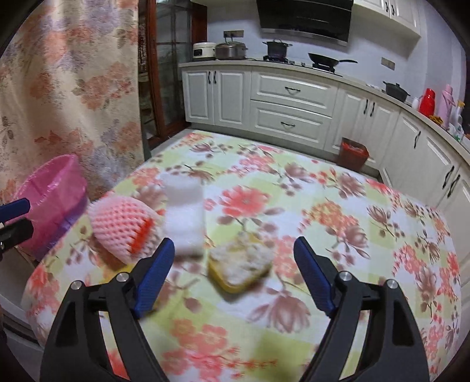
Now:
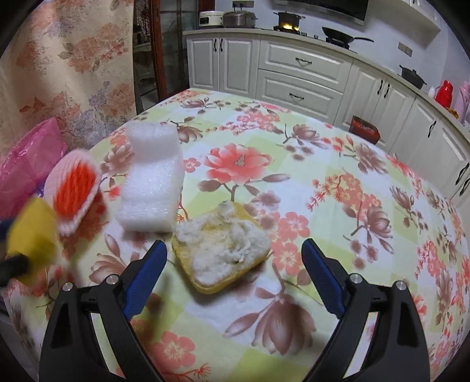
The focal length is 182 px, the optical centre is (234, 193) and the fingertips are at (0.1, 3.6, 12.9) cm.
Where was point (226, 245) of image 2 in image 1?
[245, 259]
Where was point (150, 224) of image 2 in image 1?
[187, 250]
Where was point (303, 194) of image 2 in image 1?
[294, 221]
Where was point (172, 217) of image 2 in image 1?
[202, 244]
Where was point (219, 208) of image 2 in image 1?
[238, 236]
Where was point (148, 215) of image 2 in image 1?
[185, 244]
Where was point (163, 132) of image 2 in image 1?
[190, 182]
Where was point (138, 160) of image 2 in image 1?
[173, 203]
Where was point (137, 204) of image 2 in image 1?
[176, 236]
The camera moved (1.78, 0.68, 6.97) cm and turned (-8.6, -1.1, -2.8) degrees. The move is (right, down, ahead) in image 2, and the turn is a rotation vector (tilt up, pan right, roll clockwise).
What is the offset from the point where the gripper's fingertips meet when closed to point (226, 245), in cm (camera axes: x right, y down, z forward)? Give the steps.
Match in image 1: (245, 259)
Lens distortion: small
With the camera's turn undone = (245, 259) rotated by (8.6, 1.1, 2.8) degrees = (246, 230)
Disparity in x = 246 − 226 = 20 px
Pixels from centre = 246 − 234 = 12 px
Depth = (focal length × move right − pixels from centre × move ahead) ÷ disparity = (182 × 1.78 − 12 × 6.97) ÷ 20 = (323.96 − 83.64) ÷ 20 = 240.32 ÷ 20 = 12.0 cm
Right of the camera ≈ -0.5 cm
Down from the camera ≈ 3.6 cm
Offset = (right, down, depth) − fingertips = (-0.5, 3.6, 12.0) − (0.1, 3.6, 12.9) = (-0.6, 0.0, -0.9) cm
Would closing now pinch that exact spot? yes
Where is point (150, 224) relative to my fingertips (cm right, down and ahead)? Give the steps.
Match in image 1: (187, 250)
Lens distortion: too large to triangulate
Estimated depth ≈ 13.9 cm
Right of the camera ≈ -7.0 cm
Down from the camera ≈ 2.6 cm
Offset = (right, down, depth) − fingertips = (-7.0, 2.6, 13.9) − (0.1, 3.6, 12.9) = (-7.1, -1.0, 1.0) cm
Would closing now pinch that exact spot? no
